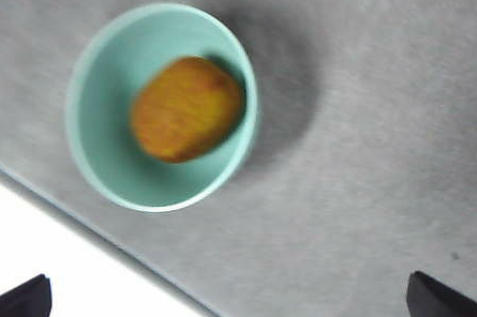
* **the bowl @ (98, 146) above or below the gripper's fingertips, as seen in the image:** above
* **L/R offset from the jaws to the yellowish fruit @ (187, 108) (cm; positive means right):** -2.5
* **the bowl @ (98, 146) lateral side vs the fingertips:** left
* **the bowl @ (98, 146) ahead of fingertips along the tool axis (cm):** 18.6
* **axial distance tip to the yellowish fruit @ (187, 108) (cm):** 17.1
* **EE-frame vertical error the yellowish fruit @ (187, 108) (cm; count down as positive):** -0.5
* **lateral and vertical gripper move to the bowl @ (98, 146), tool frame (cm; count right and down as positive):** -8.3, 2.3
